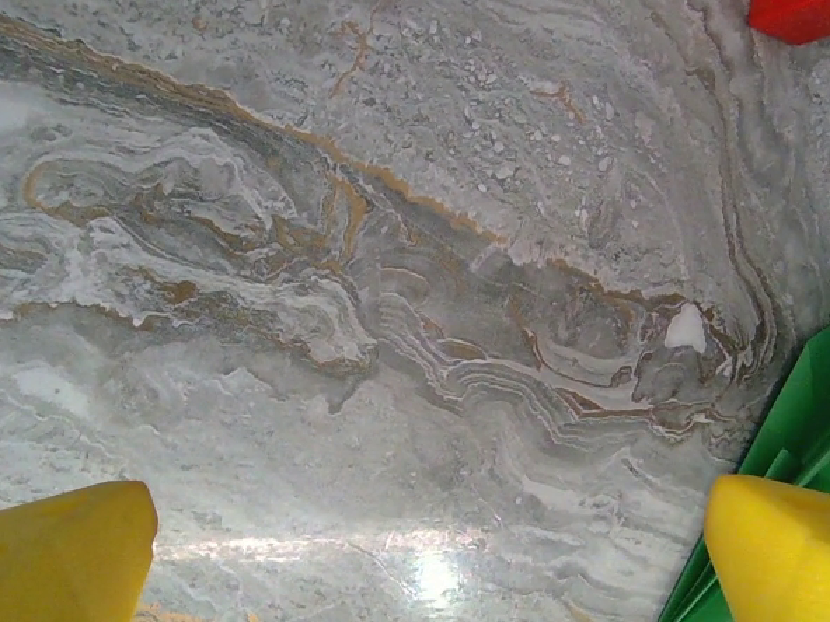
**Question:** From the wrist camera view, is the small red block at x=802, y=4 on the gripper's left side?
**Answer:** Nope

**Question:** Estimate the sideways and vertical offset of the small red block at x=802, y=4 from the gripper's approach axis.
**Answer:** 12.6 centimetres right / 8.3 centimetres up

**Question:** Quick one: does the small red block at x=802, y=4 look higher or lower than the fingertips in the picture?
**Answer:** Higher

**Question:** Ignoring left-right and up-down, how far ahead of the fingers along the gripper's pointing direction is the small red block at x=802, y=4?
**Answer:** Around 14.1 centimetres

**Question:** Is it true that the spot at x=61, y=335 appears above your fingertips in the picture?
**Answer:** Yep

